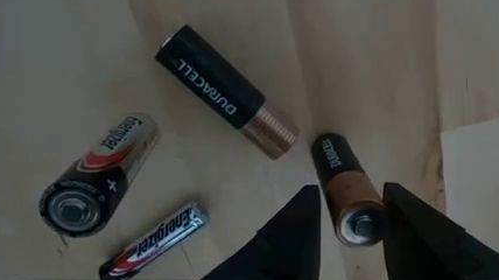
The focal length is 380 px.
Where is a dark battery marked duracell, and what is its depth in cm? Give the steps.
Position in the image: (189, 57)
Edge pixels: (168, 38), (287, 148)
Span in pixels = √((287 − 168)² + (148 − 38)²) = 162 px
Real span ≈ 4.8 cm
Distance = focal length × real span / span in pixels = 380 × 4.8 / 162 = 11.3 cm
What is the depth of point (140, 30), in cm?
11.4
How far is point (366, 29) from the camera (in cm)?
12.4
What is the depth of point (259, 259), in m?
0.063
